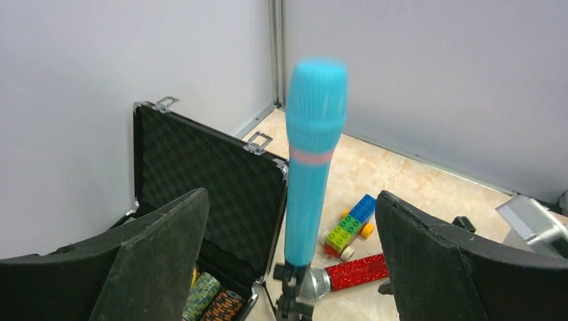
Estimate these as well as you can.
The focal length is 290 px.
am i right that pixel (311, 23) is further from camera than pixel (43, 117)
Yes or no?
yes
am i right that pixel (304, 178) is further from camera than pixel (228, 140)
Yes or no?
no
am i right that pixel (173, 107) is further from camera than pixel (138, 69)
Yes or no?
yes
